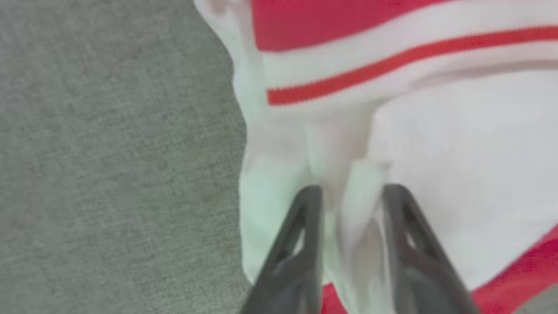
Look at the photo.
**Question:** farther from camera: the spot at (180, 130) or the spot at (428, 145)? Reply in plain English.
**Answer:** That's the spot at (180, 130).

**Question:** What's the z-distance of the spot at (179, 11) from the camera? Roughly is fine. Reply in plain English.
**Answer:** Roughly 5 in from the viewpoint.

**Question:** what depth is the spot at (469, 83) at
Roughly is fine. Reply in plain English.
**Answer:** 5 in from the camera.

